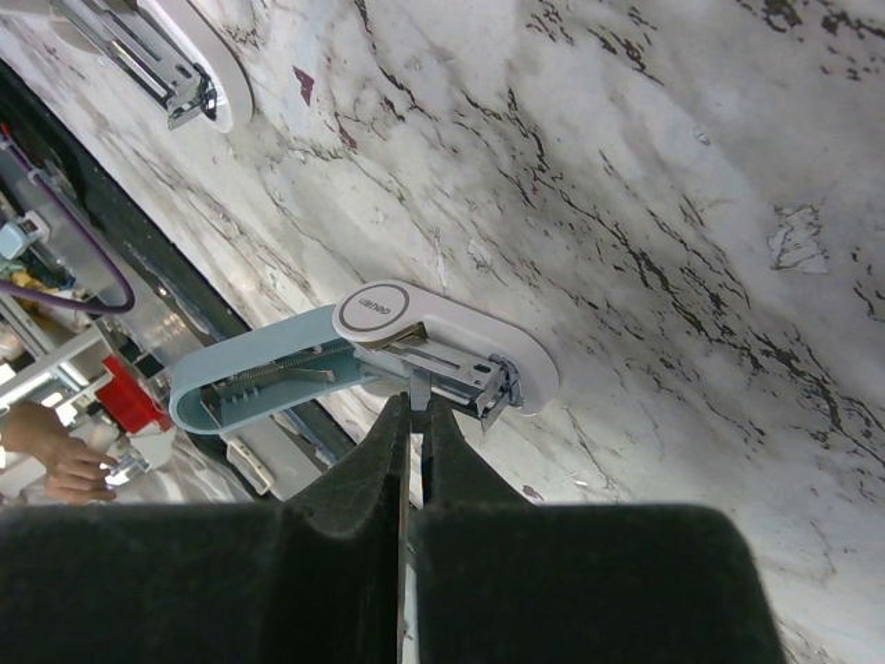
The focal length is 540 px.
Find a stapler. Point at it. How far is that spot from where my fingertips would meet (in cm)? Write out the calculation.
Where the fingertips would meet: at (425, 407), depth ≈ 14.9 cm
Stapler: at (397, 332), depth ≈ 15.0 cm
Forward = object depth − fingertip depth = 15.0 − 14.9 = 0.1 cm
Right of the fingertips ≈ -0.8 cm
Down from the fingertips ≈ -2.0 cm
Distance = √(forward² + right² + down²) = √(0.1² + (-0.8)² + (-2.0)²) = 2.2 cm
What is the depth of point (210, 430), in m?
0.163
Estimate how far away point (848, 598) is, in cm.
12.1
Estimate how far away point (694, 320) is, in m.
0.102
